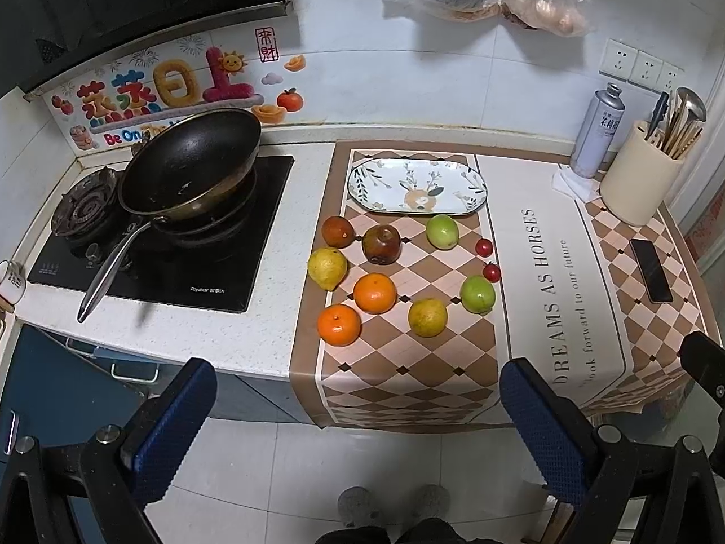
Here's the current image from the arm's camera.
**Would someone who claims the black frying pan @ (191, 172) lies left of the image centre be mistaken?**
no

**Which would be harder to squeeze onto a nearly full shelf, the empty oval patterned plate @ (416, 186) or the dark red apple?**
the empty oval patterned plate

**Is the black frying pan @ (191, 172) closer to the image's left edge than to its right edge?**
yes

